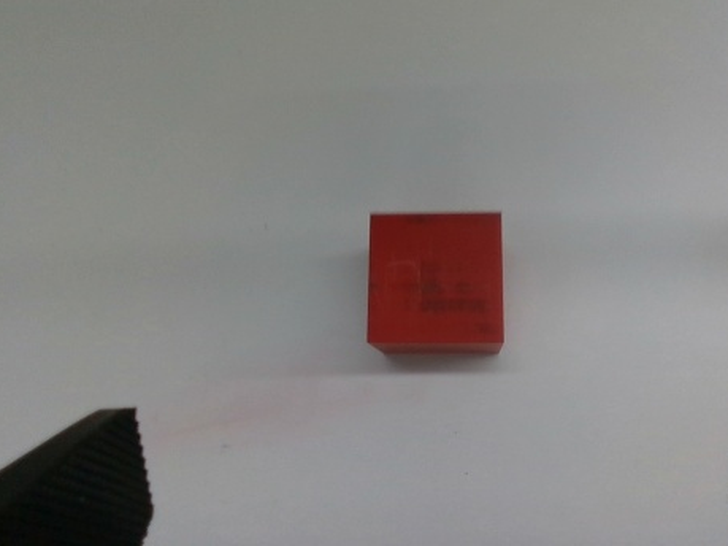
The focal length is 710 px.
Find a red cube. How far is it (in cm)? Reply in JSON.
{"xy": [433, 249], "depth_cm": 27.1}
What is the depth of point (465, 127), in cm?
33.5
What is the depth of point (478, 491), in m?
0.300
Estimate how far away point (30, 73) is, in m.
0.356
